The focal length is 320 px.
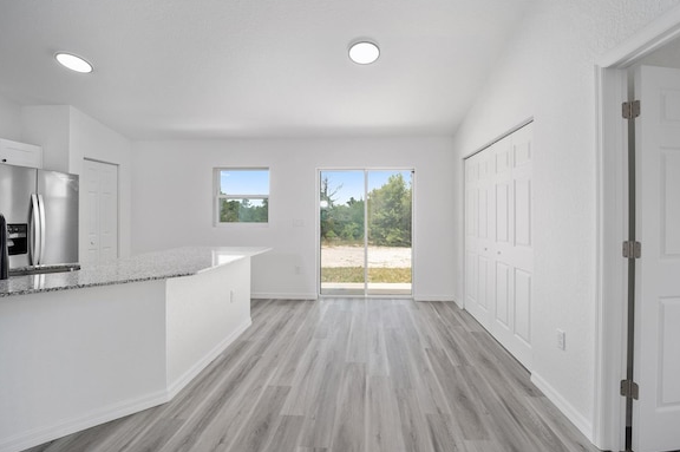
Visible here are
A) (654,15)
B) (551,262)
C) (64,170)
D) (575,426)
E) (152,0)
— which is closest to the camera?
(654,15)

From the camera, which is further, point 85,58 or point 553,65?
point 85,58

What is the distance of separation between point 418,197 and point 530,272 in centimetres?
233

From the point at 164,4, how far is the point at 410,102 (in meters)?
2.55

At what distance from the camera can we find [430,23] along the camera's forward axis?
259 cm

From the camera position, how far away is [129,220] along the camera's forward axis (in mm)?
5135

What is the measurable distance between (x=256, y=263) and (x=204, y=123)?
2168mm

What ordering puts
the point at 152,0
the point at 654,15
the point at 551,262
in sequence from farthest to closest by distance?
the point at 152,0, the point at 551,262, the point at 654,15

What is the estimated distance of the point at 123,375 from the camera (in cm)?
206

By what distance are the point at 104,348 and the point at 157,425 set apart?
57cm

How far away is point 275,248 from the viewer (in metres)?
4.98

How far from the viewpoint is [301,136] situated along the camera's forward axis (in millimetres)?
4843

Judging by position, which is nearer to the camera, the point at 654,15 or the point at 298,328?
the point at 654,15

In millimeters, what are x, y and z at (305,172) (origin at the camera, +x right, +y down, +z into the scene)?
(-527, -826, 4934)

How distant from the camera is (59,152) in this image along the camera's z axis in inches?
159

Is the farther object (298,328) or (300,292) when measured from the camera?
(300,292)

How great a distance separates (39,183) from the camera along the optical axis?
359 cm

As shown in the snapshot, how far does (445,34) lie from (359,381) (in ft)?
9.73

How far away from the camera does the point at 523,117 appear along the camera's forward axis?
256 cm

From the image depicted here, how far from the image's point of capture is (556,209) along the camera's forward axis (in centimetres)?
209

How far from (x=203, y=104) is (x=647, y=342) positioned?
15.1 ft

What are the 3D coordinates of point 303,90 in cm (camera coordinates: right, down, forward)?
(-40, -155, 362)

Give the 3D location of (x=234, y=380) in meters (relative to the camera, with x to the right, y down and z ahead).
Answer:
(-0.80, 1.18, 2.45)
